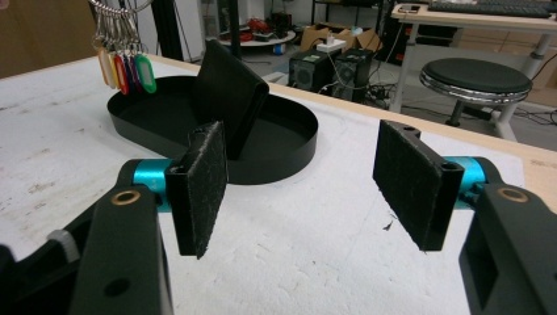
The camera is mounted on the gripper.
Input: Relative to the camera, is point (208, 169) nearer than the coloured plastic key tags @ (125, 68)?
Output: yes
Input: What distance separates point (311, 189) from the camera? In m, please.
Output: 0.281 m
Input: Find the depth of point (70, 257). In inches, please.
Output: 2.7 in
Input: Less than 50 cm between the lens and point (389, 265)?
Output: yes
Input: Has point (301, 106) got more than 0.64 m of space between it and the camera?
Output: no
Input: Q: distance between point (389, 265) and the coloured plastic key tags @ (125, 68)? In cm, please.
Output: 34.7 cm
